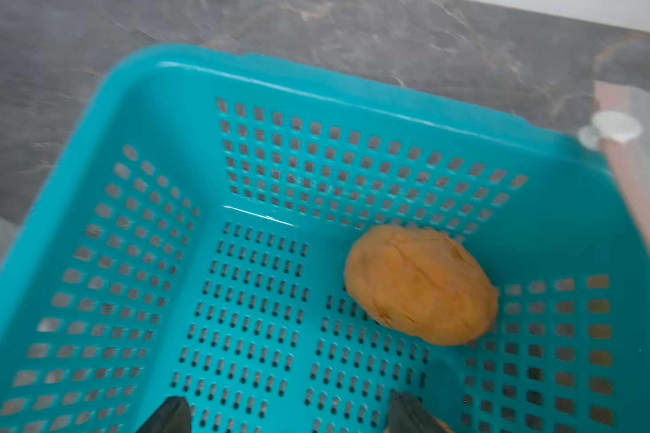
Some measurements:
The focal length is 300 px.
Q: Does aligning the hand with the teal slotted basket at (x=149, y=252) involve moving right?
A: No.
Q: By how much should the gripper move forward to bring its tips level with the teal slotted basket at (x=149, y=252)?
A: 9.6 cm.
